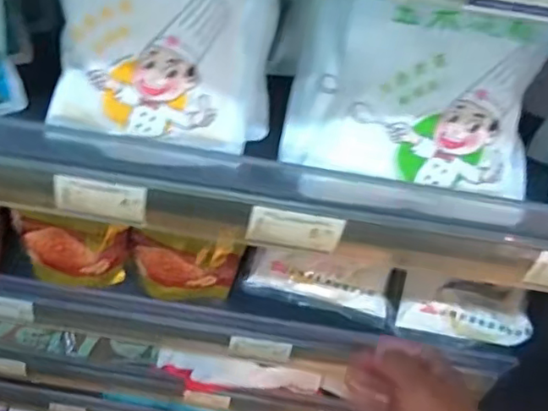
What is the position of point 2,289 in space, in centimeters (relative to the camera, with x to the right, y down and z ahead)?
(-29.3, 9.1, 59.3)

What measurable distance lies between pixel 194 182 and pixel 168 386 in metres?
0.580

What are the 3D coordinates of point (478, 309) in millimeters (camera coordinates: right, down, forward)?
(212, 110, 653)

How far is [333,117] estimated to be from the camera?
0.412m

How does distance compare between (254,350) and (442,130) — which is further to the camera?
(254,350)

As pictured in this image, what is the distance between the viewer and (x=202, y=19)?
13.74 inches

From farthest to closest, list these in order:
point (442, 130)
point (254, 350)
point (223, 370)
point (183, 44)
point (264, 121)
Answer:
point (223, 370) > point (254, 350) > point (264, 121) > point (442, 130) > point (183, 44)

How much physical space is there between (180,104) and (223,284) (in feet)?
0.887

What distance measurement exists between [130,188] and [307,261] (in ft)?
0.926

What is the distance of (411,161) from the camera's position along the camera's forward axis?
0.402 metres

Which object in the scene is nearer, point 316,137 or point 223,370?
point 316,137

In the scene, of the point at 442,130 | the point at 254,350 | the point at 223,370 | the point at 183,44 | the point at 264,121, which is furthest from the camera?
the point at 223,370

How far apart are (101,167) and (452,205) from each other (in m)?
0.244

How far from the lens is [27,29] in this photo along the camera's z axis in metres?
0.419

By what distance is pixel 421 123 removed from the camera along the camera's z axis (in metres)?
0.390

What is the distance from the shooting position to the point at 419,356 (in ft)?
1.718

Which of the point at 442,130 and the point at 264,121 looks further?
the point at 264,121

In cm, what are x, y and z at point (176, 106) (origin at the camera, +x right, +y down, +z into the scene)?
(-6.4, -6.5, 37.7)

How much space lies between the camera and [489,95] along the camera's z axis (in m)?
0.387

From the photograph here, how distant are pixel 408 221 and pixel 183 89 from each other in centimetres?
19.0

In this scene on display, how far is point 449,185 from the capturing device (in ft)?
1.343

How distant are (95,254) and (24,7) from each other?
24.6cm

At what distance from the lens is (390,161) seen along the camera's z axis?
0.401 metres
